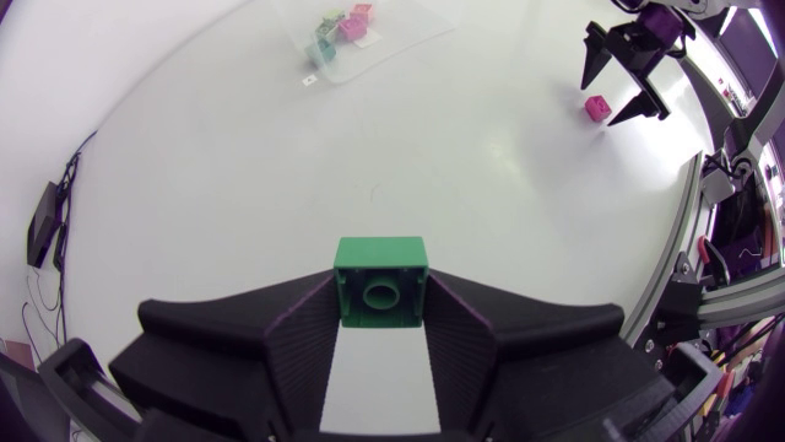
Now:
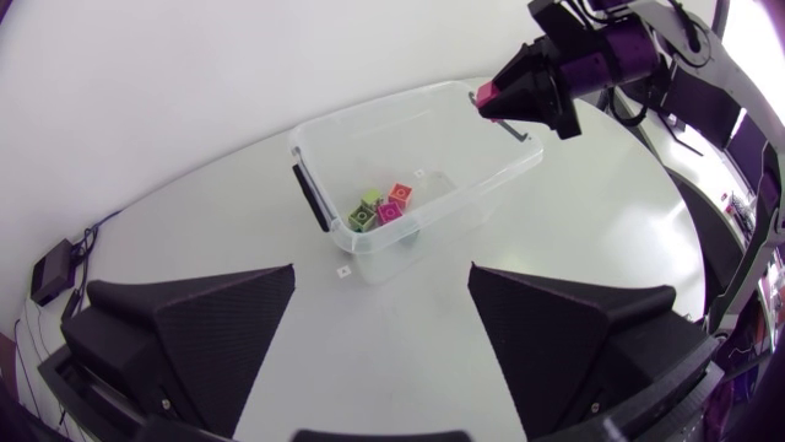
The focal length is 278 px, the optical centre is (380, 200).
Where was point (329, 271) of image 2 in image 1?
[294, 83]
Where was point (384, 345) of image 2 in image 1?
[358, 136]
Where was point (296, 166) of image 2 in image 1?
out of view
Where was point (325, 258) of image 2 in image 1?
[291, 73]
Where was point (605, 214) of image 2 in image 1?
hidden
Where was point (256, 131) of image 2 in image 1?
[221, 9]
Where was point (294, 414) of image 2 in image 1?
[261, 238]
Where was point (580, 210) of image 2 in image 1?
[561, 31]
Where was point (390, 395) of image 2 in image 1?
[371, 192]
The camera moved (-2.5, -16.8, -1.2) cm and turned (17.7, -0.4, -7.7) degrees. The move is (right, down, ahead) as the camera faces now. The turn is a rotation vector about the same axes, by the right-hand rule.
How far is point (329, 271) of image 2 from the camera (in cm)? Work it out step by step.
Match in image 1: (294, 83)
Lens distortion: too large to triangulate
Depth ≈ 39.8 cm
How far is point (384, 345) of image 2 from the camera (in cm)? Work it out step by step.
Match in image 1: (358, 136)
Lens distortion: too large to triangulate
Depth ≈ 33.1 cm
